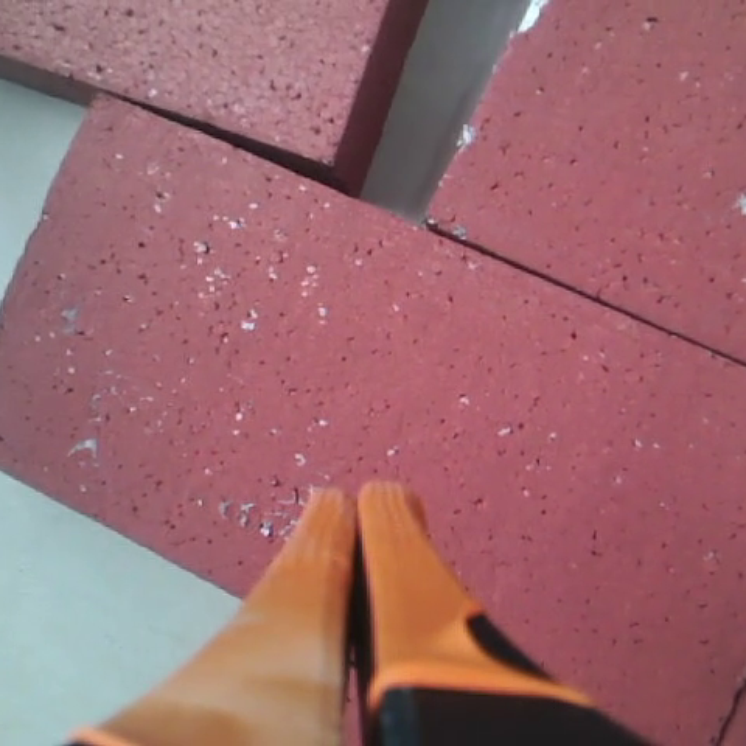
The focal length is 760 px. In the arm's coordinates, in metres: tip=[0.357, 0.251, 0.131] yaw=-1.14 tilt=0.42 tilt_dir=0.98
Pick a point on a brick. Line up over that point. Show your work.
Brick: pixel (223, 334)
Going straight down, the gripper lands at: (434, 453)
Offset right in the image ≈ -0.064 m
Offset up in the image ≈ 0.031 m
Image right, in the arm's axes = (cos(yaw), sin(yaw)) = (cos(-1.14), sin(-1.14)) = (0.418, -0.909)
Image up, in the arm's axes = (-sin(yaw), cos(yaw)) = (0.909, 0.418)
Move = offset right * image right + offset up * image up = -0.064 * (0.418, -0.909) + 0.031 * (0.909, 0.418) = (0.001, 0.071) m
Target = tip + move = (0.357, 0.251) + (0.001, 0.071) = (0.358, 0.322) m
Length of the move = sqrt(0.001^2 + 0.071^2) = 0.071 m
Lined up before the move (within 0.02 m)? 0.071 >= 0.02, so no
